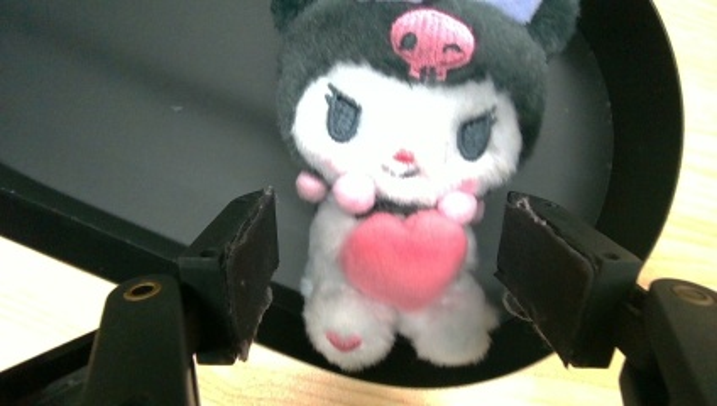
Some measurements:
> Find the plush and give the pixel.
(x=406, y=170)
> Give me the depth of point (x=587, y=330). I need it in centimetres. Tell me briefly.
The camera is 6.8 centimeters from point (x=587, y=330).
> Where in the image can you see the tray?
(x=102, y=109)
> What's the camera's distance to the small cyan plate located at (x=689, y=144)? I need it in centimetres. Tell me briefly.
I don't see a small cyan plate.
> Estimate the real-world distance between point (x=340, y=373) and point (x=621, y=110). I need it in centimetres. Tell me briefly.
They're about 13.3 centimeters apart.
